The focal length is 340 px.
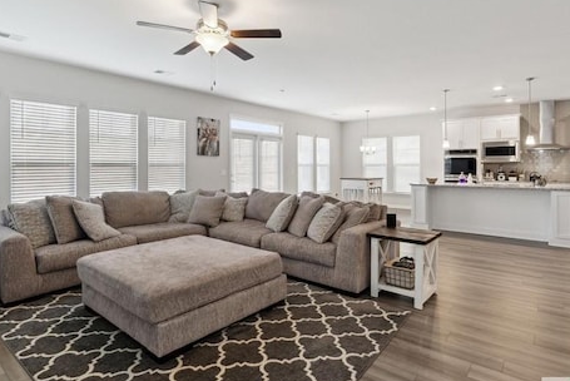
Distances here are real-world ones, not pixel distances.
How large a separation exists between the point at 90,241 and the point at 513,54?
569cm

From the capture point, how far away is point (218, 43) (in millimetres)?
2833

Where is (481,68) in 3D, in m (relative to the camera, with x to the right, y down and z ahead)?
(2.90, -1.83, 5.02)

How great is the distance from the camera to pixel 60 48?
3.91 meters

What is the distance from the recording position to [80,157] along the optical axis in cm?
483

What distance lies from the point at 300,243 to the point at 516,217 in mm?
4598

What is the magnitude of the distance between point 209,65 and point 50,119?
2341 mm

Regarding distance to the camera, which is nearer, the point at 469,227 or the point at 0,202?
the point at 0,202

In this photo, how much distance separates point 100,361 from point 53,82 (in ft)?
13.0

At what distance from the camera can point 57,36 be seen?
11.6ft

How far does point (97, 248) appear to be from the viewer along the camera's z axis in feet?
12.2

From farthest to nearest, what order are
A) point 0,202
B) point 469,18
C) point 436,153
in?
point 436,153 > point 0,202 > point 469,18

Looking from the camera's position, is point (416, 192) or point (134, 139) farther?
point (416, 192)

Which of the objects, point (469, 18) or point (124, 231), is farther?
point (124, 231)

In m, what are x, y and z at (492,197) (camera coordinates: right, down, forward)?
(3.79, 0.10, 6.42)

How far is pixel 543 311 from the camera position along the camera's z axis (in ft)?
10.6

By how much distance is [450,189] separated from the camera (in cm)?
686

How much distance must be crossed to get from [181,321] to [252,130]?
5927mm

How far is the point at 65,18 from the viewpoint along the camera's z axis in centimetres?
308

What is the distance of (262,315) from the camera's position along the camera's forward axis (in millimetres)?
3078

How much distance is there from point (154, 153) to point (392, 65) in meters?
4.11

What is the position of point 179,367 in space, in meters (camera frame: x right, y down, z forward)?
(-0.70, 1.15, 2.29)

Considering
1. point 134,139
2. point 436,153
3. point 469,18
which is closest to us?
point 469,18
